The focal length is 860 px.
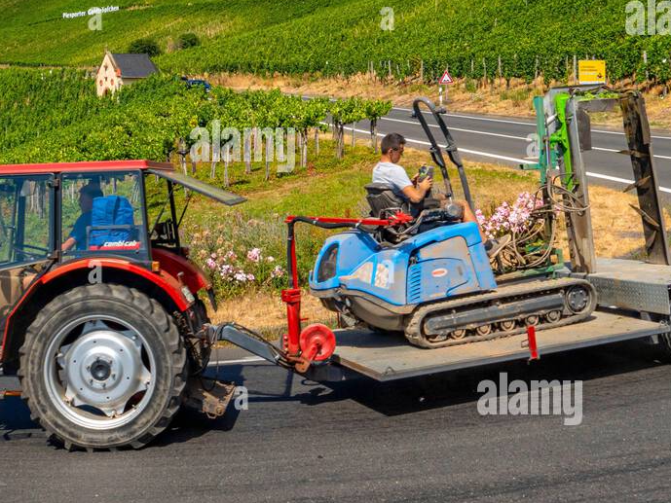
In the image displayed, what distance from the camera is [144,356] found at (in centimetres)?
741

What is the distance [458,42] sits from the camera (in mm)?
57543

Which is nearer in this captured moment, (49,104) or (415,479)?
(415,479)

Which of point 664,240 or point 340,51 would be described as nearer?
point 664,240

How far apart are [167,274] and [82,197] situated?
3.34ft

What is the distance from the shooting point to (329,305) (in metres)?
9.35

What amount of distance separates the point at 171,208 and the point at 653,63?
113 ft

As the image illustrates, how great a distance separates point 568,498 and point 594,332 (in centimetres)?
288

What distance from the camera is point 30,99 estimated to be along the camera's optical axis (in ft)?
208

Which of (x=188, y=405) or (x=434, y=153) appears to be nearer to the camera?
(x=188, y=405)

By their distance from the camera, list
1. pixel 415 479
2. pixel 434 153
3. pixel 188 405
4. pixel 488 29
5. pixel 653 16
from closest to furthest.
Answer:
pixel 415 479 → pixel 188 405 → pixel 434 153 → pixel 653 16 → pixel 488 29

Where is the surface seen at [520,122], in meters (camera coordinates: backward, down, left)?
(-38.55, -5.73, -8.07)

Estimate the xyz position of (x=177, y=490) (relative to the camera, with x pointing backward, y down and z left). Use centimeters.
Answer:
(-638, 176, 117)

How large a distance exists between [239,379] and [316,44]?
63.8 metres

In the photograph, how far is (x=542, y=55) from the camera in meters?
45.8

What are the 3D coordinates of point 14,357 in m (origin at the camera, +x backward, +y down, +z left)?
(-7.41, 0.94, 2.83)

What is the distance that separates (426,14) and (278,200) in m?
54.7

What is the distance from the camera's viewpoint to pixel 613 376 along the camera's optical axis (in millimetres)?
8847

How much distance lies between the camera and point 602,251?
1494 cm

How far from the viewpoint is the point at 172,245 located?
840cm

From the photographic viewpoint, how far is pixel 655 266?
9.85 m

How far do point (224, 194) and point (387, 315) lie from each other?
2.41 meters

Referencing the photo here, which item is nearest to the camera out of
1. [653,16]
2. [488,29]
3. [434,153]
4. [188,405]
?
[188,405]
